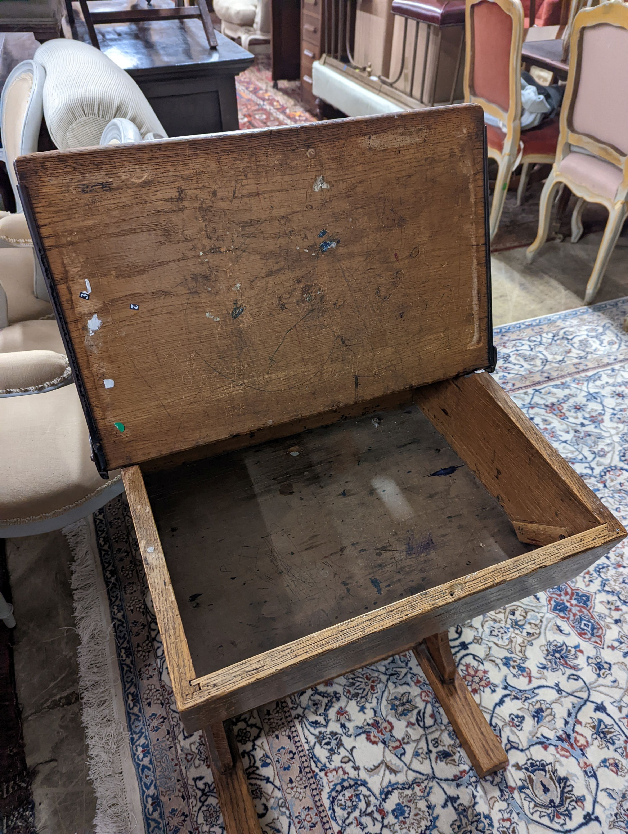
Input: The spot at pixel column 208, row 266 is how far from the desk leg @ column 460, row 705? Roughly is fine.
Output: approx 845 mm
Input: What is the range offset of the desk leg @ column 460, row 705 behind the open desk lid @ column 262, row 272? Roughly is fine.
Output: The desk leg @ column 460, row 705 is 316 mm farther back.
Input: Depth to the spot at pixel column 72, row 559, please. Roughly is fine.
Output: It's about 1422 mm away.
